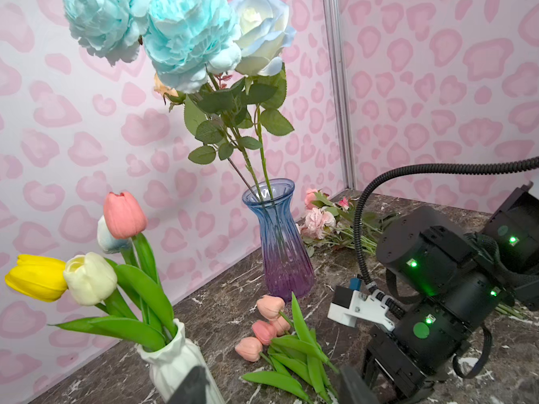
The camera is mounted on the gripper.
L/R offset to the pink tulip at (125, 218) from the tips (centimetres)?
13.7 cm left
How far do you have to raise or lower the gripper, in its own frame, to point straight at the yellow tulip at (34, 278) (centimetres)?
5.0 cm down
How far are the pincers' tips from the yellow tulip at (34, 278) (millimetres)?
About 237 mm
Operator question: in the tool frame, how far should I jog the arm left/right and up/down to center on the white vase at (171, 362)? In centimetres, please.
10.9 cm left, 17.1 cm down
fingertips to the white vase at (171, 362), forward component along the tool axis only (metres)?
About 0.140 m
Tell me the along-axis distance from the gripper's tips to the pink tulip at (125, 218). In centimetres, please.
About 16.9 cm
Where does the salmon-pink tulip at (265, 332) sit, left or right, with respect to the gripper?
Left
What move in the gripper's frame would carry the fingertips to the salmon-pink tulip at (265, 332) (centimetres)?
1.0 cm left, 27.7 cm down, 27.9 cm forward
